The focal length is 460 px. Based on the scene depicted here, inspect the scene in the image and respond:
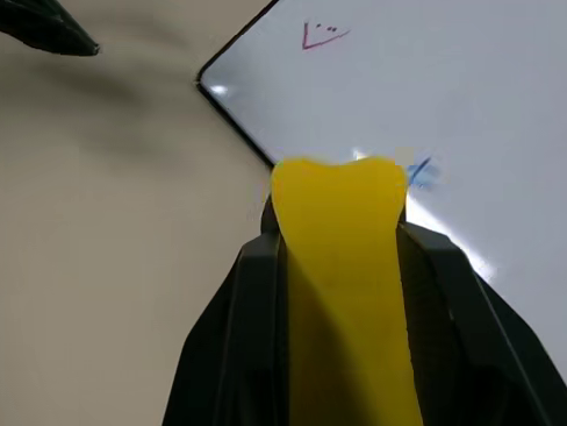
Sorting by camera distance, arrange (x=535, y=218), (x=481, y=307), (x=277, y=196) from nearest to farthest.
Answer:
(x=481, y=307), (x=277, y=196), (x=535, y=218)

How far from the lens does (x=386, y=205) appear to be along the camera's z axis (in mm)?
100

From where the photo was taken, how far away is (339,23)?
0.260 meters

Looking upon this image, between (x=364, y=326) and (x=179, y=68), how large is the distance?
0.263m

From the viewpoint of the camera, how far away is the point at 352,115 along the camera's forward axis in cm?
23.4

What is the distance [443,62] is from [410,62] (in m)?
0.016

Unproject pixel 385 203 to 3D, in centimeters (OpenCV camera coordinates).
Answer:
(2.2, -0.2, 10.0)

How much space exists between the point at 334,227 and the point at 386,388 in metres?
0.033

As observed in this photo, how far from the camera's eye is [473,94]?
0.210 m

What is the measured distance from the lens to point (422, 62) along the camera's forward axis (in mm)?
228

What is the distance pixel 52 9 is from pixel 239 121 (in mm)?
110

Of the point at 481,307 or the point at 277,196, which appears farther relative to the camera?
the point at 277,196

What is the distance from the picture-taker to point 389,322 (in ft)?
0.292

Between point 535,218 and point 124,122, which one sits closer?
point 535,218

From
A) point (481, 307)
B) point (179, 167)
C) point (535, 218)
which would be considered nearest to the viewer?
point (481, 307)

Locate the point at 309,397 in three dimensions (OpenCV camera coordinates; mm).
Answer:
(5, 34, 85)

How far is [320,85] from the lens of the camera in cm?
25.0

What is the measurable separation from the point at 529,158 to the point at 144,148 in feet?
0.640

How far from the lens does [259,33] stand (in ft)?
0.941

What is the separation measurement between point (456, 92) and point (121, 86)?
20.0 cm

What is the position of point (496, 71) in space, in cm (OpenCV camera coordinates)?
(10.0, -6.6, 20.9)

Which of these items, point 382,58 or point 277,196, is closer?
point 277,196

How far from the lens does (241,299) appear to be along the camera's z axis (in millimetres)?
70
